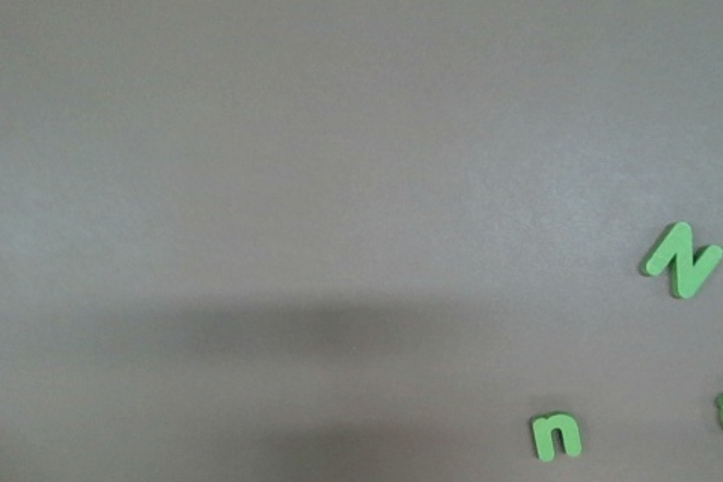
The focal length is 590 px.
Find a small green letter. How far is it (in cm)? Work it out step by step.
Position in the image: (555, 422)
Edge pixels: (535, 440), (579, 432)
Size in pixels = √((579 − 535)² + (440 − 432)²) = 45 px
True size ≈ 2.4 cm
Distance from the camera = focal length × true size ÷ size in pixels = 590 × 2.4 ÷ 45 = 31.5 cm
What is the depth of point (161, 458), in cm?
32.9
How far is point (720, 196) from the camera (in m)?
0.300
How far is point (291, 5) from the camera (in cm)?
30.3
